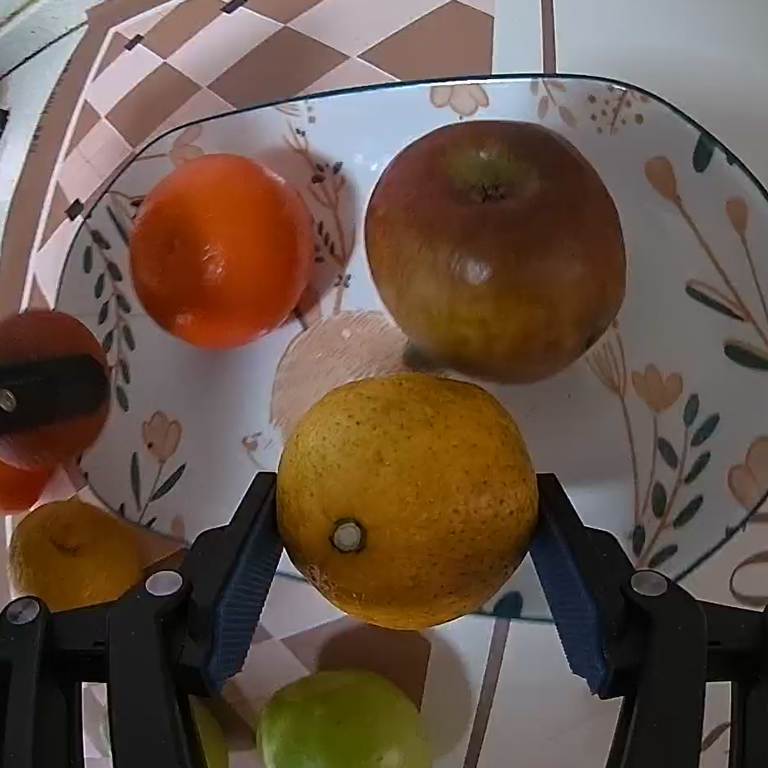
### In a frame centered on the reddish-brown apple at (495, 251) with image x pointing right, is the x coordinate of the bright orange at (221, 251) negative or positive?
negative

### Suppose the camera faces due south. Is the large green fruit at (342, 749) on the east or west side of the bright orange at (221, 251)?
west

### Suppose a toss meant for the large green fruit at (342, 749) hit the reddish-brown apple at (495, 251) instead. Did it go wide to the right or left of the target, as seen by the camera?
right

